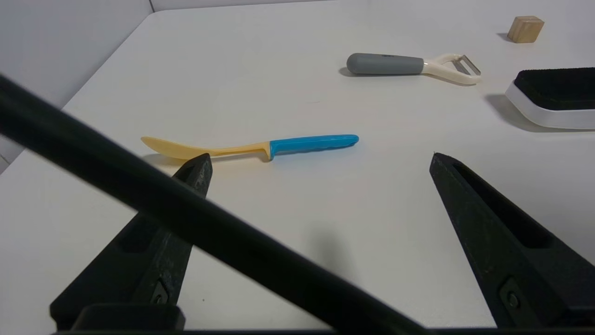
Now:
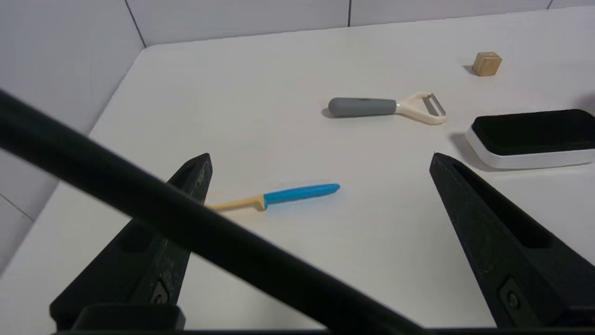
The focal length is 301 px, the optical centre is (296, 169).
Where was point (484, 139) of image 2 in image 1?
[530, 93]
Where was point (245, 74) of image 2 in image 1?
[256, 36]
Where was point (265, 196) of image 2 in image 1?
[271, 144]
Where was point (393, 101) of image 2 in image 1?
[420, 59]
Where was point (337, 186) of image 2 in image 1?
[356, 138]
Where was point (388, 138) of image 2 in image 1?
[415, 96]
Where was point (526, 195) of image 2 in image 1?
[584, 157]
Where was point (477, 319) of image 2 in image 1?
hidden
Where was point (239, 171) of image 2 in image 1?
[244, 123]
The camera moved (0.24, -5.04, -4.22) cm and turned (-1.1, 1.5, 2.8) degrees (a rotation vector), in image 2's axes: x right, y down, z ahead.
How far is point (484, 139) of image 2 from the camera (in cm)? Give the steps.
In image 1: (530, 93)
Lens distortion: small
With the camera's turn undone = (530, 93) rotated by (1.1, -1.5, -2.8) degrees = (515, 77)
Disparity in y = 77 - 139 = -62 px
Pixels from centre = 77 - 169 = -92 px
Depth = (focal length * move down - pixels from centre * move ahead) / disparity = (301 * (-5.04) - (-92) * (-4.22)) / (-62) = (-1517.04 - 388.24) / (-62) = -1905.28 / (-62) = 30.7 cm
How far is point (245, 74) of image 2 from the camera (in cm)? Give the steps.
In image 1: (256, 36)
Lens distortion: small
With the camera's turn undone = (256, 36) rotated by (1.1, -1.5, -2.8) degrees = (241, 31)
Disparity in y = 31 - 74 = -43 px
Pixels from centre = 31 - 169 = -138 px
Depth = (focal length * move down - pixels from centre * move ahead) / disparity = (301 * (-5.04) - (-138) * (-4.22)) / (-43) = (-1517.04 - 582.36) / (-43) = -2099.4 / (-43) = 48.8 cm
